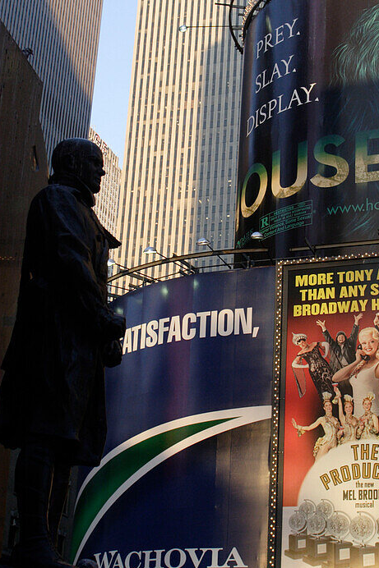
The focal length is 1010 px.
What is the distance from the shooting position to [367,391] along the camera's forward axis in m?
24.8

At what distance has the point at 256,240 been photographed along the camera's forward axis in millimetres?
31070

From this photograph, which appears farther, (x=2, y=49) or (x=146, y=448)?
(x=146, y=448)

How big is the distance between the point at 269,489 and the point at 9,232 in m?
19.7

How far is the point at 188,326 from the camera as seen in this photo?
29.0 m

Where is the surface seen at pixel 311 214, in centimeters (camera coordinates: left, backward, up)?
(-359, -2938, 203)

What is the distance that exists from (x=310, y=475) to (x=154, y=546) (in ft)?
16.4

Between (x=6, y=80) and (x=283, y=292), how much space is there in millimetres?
20701

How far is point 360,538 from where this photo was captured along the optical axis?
77.9ft

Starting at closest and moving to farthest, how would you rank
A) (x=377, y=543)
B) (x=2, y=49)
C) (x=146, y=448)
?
(x=2, y=49), (x=377, y=543), (x=146, y=448)

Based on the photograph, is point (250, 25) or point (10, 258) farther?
point (250, 25)

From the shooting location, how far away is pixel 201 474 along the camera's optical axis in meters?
27.0

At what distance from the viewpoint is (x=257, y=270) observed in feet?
92.7

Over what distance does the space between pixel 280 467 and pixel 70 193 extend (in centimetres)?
1994

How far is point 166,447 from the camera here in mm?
27994

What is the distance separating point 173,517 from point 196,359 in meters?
4.35

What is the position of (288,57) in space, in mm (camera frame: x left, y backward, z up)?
(-3207, -32065, 7325)

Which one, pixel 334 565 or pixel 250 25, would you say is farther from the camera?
pixel 250 25

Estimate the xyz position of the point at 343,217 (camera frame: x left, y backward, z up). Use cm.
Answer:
(-442, -2880, 190)

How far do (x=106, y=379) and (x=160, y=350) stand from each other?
9.23 ft

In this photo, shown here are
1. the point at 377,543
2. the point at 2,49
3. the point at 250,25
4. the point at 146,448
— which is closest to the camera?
the point at 2,49

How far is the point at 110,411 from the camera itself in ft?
98.7

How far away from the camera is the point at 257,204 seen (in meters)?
31.4
